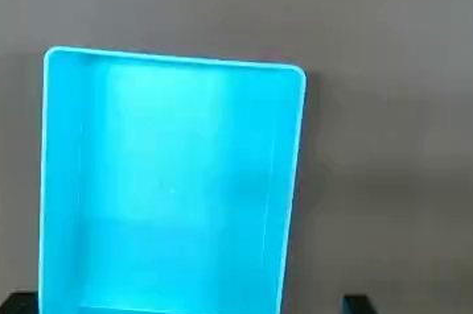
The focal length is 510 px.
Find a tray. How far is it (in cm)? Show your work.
Position in the image: (60, 210)
Opposite edges: (40, 203), (289, 224)
Size in the image = √((289 − 40)² + (224 − 203)²) = 250 px
Physical size ≈ 24.4 cm
Distance from the camera = focal length × physical size ÷ size in the image = 510 × 24.4 ÷ 250 = 49.8 cm
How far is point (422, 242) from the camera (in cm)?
61.2
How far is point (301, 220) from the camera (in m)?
0.606
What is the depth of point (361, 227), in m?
0.608
